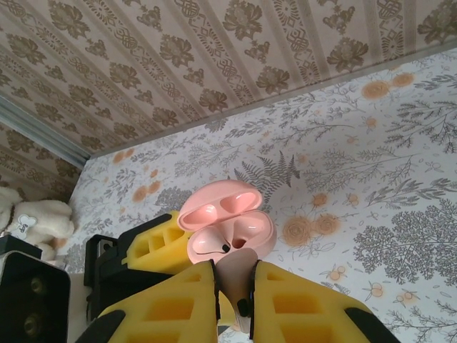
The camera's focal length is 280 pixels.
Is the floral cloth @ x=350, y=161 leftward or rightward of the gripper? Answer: right
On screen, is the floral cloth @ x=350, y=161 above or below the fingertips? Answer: In the image, the floral cloth @ x=350, y=161 is above the fingertips.
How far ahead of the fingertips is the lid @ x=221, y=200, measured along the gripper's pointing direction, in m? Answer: 0.055 m along the approach axis.
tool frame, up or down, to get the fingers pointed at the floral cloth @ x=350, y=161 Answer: It's down in the gripper's frame.
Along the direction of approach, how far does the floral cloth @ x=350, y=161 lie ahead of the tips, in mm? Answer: Something like 308 mm.
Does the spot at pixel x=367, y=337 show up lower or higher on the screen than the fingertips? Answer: The spot at pixel x=367, y=337 is lower in the frame.
